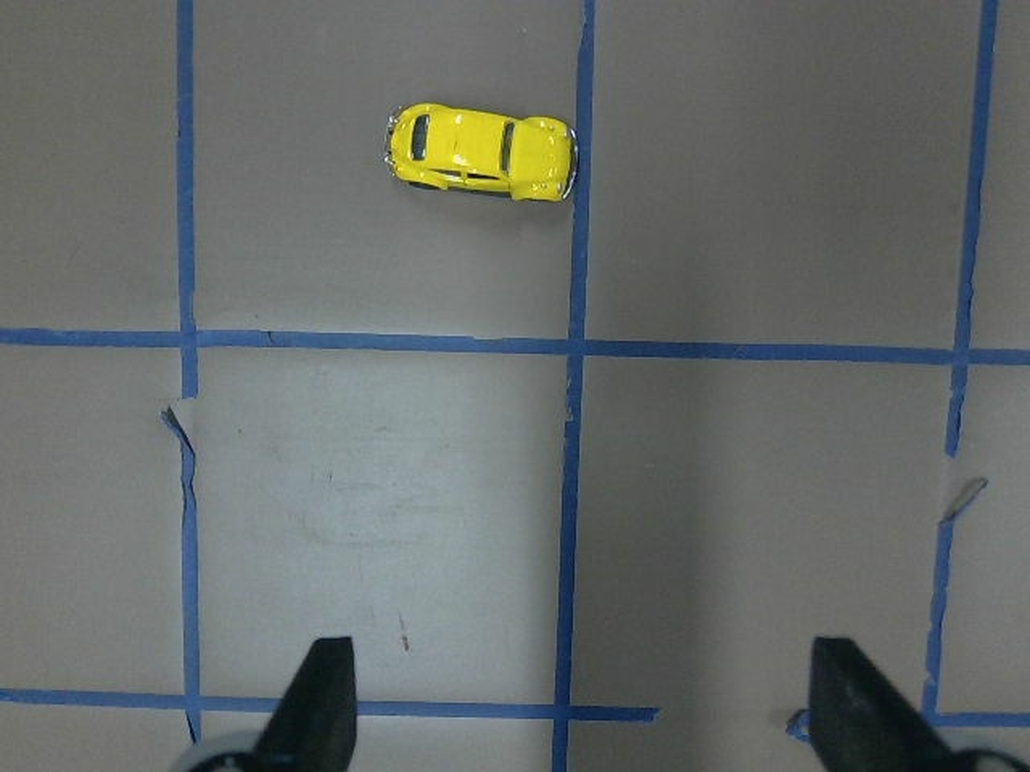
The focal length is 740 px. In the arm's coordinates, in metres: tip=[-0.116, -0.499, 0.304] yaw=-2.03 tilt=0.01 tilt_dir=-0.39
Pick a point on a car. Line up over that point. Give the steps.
Car: pixel (444, 148)
Going straight down, the gripper lands at: (539, 433)
Error right in the image ≈ -0.052 m
Error up in the image ≈ 0.169 m
Image right, in the arm's axes = (cos(yaw), sin(yaw)) = (cos(-2.03), sin(-2.03)) = (-0.443, -0.896)
Image up, in the arm's axes = (-sin(yaw), cos(yaw)) = (0.896, -0.443)
Move = error right × image right + error up × image up = -0.052 × (-0.443, -0.896) + 0.169 × (0.896, -0.443) = (0.174, -0.028) m
Goal = tip + move = (-0.116, -0.499) + (0.174, -0.028) = (0.058, -0.527) m
Length of the move = √(0.174² + (-0.028)²) = 0.176 m
Lined up to begin with (within 0.02 m)? 0.176 ≥ 0.02, so no
